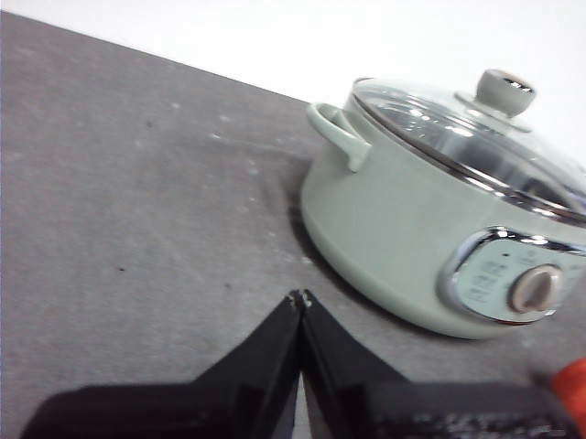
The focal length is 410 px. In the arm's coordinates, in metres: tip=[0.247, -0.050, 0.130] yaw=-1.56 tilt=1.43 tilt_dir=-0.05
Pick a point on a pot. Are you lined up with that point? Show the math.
Pot: pixel (411, 229)
Where the gripper would land if lowered straight down: below the image
Offset right in the image ~ 0.097 m
Offset up in the image ~ 0.153 m
Image right, in the arm's axes = (cos(yaw), sin(yaw)) = (cos(-1.56), sin(-1.56)) = (0.011, -1.000)
Image up, in the arm's axes = (-sin(yaw), cos(yaw)) = (1.000, 0.011)
Move = offset right * image right + offset up * image up = 0.097 * (0.011, -1.000) + 0.153 * (1.000, 0.011) = (0.154, -0.095) m
New position = tip + move = (0.247, -0.050) + (0.154, -0.095) = (0.401, -0.145) m
Distance to move = sqrt(0.154**2 + (-0.095)**2) = 0.181 m
Lined up (within 0.02 m)? 0.181 >= 0.02, so no
